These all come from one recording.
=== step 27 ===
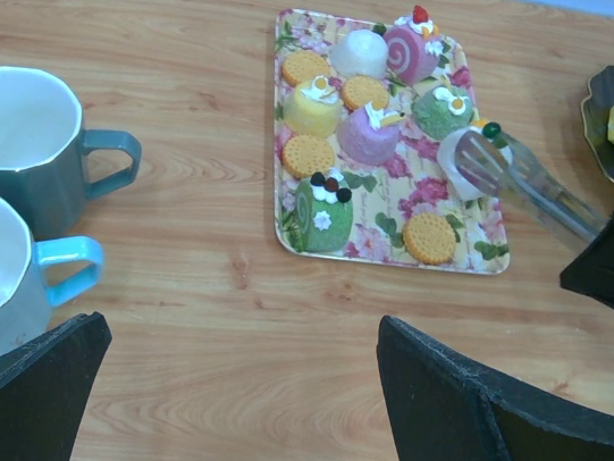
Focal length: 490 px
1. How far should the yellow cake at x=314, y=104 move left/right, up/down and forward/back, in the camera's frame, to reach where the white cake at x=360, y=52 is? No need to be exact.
right: 2 inches, up: 3 inches and forward: 2 inches
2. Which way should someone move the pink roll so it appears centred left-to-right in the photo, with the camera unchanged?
left
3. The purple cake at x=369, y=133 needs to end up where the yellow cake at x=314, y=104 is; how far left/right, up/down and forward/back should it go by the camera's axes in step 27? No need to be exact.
left: 2 inches, up: 1 inch and forward: 0 inches
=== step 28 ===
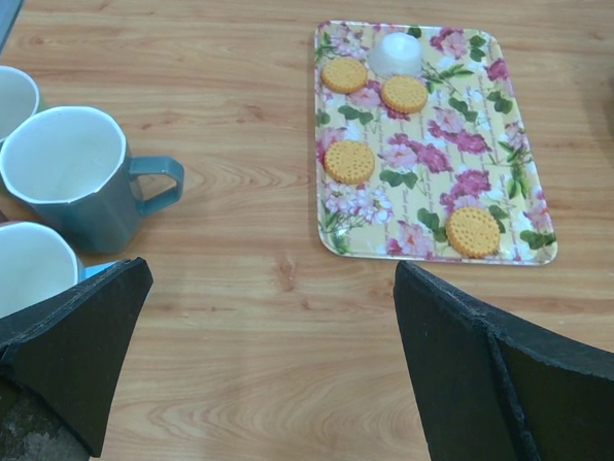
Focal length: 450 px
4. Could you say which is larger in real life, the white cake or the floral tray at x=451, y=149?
the floral tray
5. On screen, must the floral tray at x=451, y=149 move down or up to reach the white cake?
up
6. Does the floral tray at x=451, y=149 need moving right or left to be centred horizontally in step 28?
left
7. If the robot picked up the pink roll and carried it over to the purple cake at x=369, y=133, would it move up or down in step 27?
down
